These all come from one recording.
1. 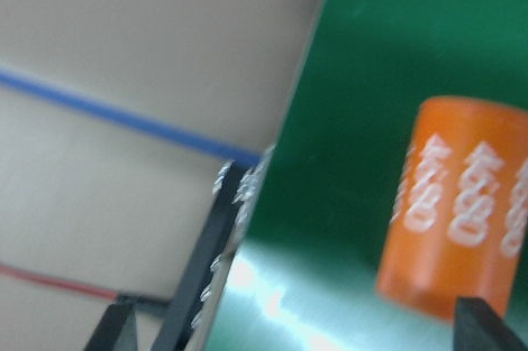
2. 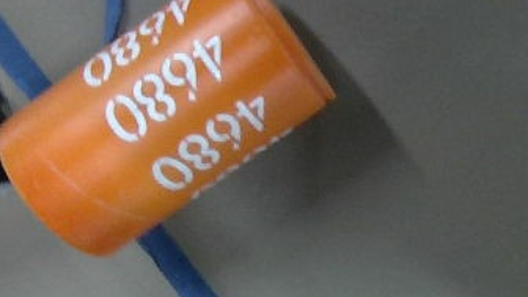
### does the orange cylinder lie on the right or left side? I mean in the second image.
left

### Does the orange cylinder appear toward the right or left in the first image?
right

